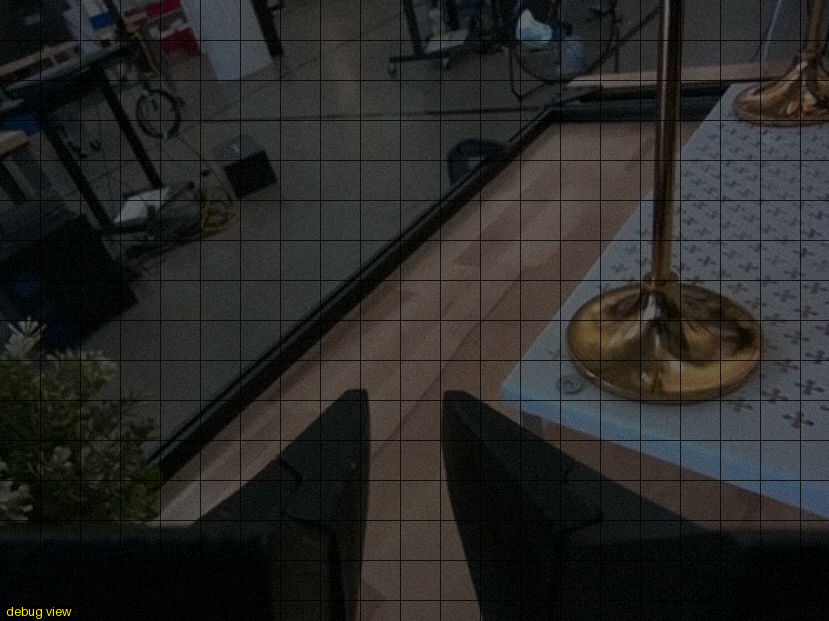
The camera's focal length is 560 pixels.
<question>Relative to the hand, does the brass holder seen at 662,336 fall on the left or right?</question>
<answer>From what I can see, right.</answer>
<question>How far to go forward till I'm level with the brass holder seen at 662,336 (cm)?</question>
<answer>Roughly 9.2 cm ahead of the tips.</answer>
